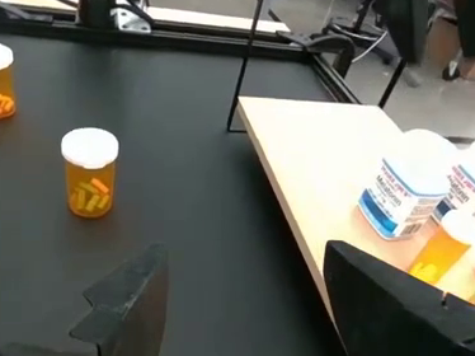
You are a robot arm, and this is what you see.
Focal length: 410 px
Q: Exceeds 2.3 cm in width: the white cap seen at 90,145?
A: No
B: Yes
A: B: Yes
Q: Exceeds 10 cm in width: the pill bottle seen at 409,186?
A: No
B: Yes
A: A: No
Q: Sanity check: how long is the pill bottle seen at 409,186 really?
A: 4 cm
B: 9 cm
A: B: 9 cm
